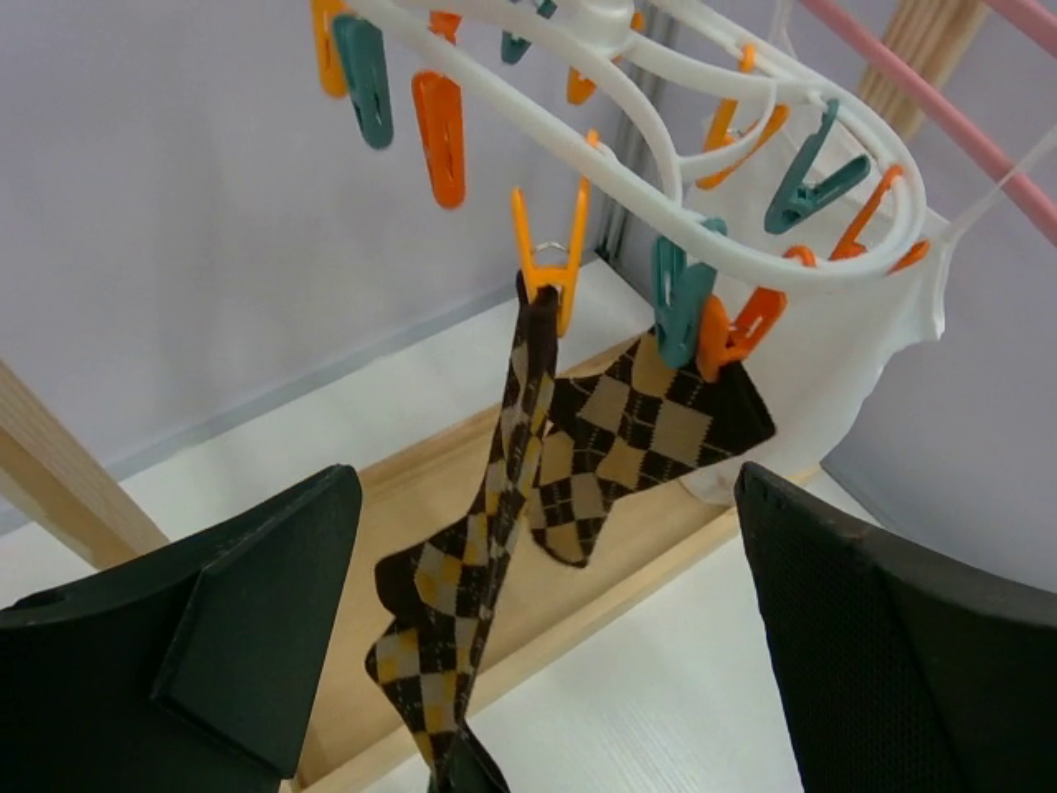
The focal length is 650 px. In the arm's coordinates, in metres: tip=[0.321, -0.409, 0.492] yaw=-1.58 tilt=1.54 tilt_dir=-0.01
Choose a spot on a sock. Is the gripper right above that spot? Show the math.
Sock: at (441, 585)
Going straight down, the gripper lands at: (494, 781)
Error right in the image ≈ -0.034 m
Error up in the image ≈ 0.042 m
Image right, in the arm's axes = (cos(yaw), sin(yaw)) = (cos(-1.58), sin(-1.58)) = (-0.009, -1.000)
Image up, in the arm's axes = (-sin(yaw), cos(yaw)) = (1.000, -0.009)
Move = error right × image right + error up × image up = -0.034 × (-0.009, -1.000) + 0.042 × (1.000, -0.009) = (0.042, 0.034) m
Target = tip + move = (0.321, -0.409) + (0.042, 0.034) = (0.363, -0.375) m
Distance to move = √(0.042² + 0.034²) = 0.054 m
Lined up (within 0.02 m)? 0.054 ≥ 0.02, so no
